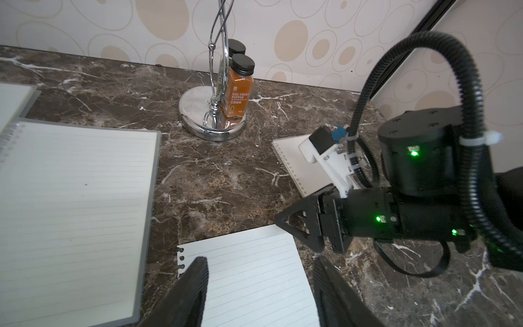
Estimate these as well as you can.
- in-hand camera vertical offset from the gripper axis to the chrome stand at [200, 101]: up 22 millimetres
- three-part fingertip move to the lined page at [258, 288]: left 1 millimetre, then down 167 millimetres, then forward 88 millimetres
- camera depth of the chrome stand at [200, 101]: 388 millimetres
- the chrome stand at [200, 101] sideways correction: left 125 millimetres
